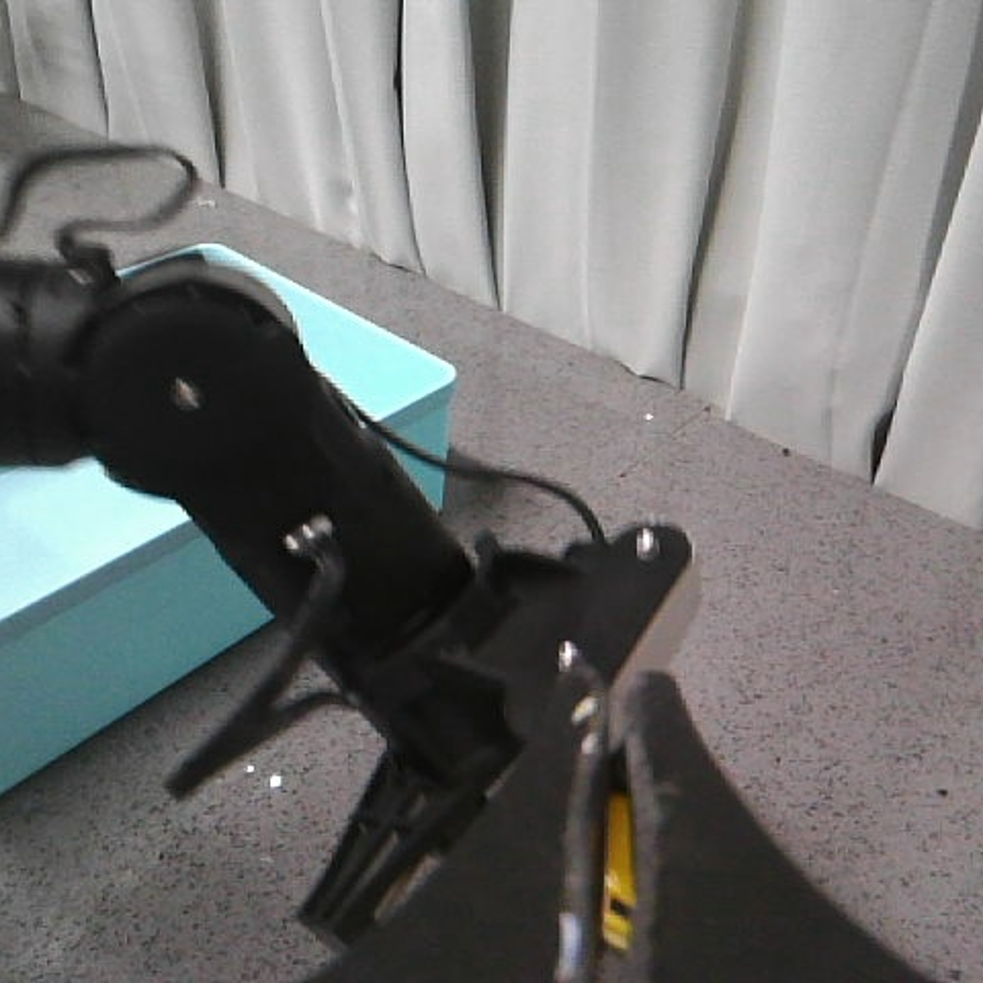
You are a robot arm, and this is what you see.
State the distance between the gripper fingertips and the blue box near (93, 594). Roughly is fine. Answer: roughly 384 mm
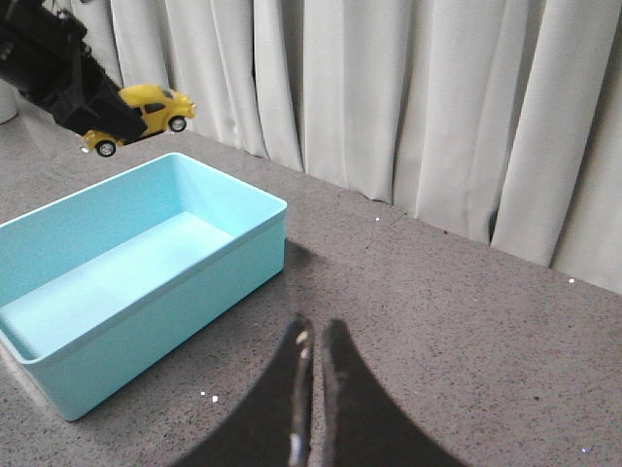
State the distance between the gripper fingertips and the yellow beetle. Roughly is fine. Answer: roughly 386 mm
